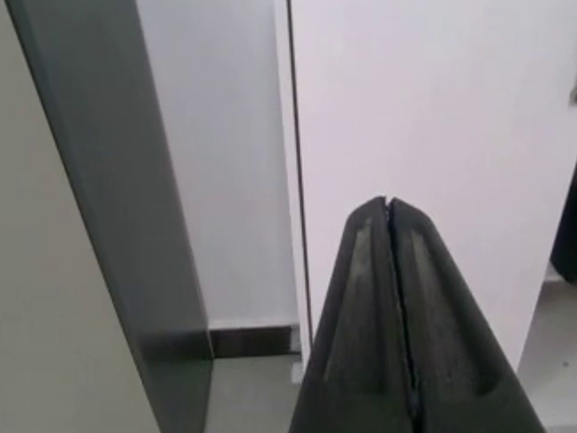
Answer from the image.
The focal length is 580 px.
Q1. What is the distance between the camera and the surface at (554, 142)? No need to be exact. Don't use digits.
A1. eighteen inches

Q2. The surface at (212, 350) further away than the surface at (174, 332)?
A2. yes

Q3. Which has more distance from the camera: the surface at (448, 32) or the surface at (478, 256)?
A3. the surface at (478, 256)

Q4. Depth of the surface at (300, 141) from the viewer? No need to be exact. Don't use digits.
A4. eighteen inches

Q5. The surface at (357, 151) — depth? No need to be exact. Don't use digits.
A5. eighteen inches

